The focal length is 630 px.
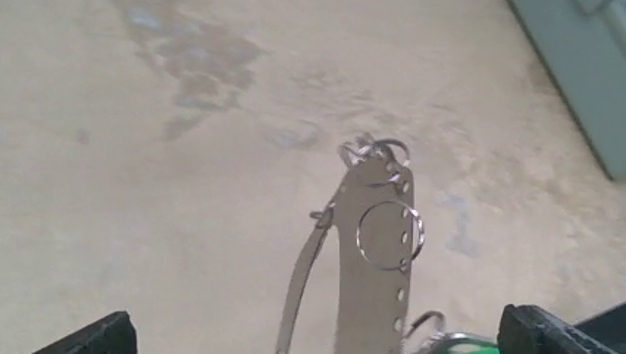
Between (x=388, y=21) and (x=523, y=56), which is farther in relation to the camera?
(x=523, y=56)

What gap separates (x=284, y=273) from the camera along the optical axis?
0.438 metres

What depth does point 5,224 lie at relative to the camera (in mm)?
375

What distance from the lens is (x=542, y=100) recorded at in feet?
2.104

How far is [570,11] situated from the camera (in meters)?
0.610

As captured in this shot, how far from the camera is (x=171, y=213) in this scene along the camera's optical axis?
42.1 cm

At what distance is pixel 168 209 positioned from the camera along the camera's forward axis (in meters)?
0.421

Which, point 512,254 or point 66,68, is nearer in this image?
point 66,68

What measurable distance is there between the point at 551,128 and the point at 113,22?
42.1 centimetres

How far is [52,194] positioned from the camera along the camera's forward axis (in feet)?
1.292

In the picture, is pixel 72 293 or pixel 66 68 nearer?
pixel 72 293

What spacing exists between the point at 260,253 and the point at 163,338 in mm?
88

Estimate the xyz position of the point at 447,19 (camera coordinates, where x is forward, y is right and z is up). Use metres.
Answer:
(0.627, 0.134, 0.155)

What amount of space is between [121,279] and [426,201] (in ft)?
0.820

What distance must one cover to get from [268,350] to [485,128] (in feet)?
1.000

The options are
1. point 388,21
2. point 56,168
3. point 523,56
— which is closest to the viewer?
point 56,168

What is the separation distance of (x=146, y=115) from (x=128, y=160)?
38 mm

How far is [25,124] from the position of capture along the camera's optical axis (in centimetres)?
40.7

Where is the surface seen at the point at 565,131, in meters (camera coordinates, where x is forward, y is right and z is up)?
(0.636, 0.260, 0.047)

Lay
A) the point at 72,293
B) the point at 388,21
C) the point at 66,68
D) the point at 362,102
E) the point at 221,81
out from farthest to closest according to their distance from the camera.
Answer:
the point at 388,21 → the point at 362,102 → the point at 221,81 → the point at 66,68 → the point at 72,293

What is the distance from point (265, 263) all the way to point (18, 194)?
15.7 centimetres

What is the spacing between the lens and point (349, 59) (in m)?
0.547

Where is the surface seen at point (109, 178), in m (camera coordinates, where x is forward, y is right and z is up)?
(0.414, -0.129, -0.002)
